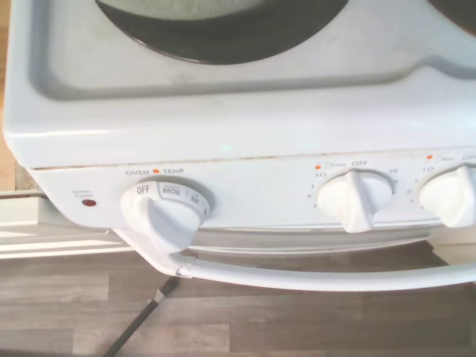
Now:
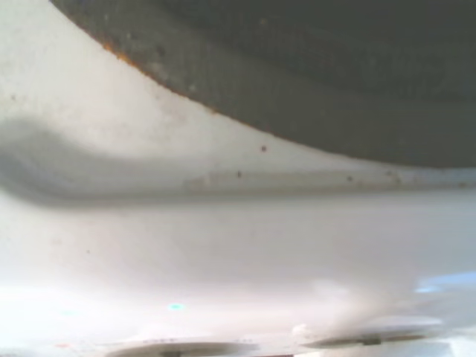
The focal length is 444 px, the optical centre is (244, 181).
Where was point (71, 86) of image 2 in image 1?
[452, 42]
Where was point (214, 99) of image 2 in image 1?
out of view
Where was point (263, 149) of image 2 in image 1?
out of view
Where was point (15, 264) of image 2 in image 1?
[452, 97]
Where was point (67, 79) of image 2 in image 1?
[451, 40]
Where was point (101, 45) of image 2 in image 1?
[463, 27]
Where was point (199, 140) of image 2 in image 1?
out of view
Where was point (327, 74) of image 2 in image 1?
out of view
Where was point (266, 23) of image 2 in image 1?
out of view
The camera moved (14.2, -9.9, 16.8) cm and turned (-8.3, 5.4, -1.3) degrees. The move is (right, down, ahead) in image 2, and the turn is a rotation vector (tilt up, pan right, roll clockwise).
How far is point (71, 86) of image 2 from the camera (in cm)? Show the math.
Match in image 1: (452, 42)
Lens distortion: small
Corrected for the turn = (452, 42) rotated by (8.3, -5.4, 1.3) degrees = (417, -21)
Shift in x = 417 − 71 = 346 px
Pixels from centre = 417 − 244 = 173 px
Depth = (focal length × move right − pixels from centre × move ahead) ÷ shift = (444 × 14.2 − 173 × 16.8) ÷ 346 = (6304.8 − 2906.4) ÷ 346 = 3398.4 ÷ 346 = 9.8 cm
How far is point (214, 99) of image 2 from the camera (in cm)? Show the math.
Match in image 1: out of view, so can't triangulate
Depth ≈ 10.0 cm
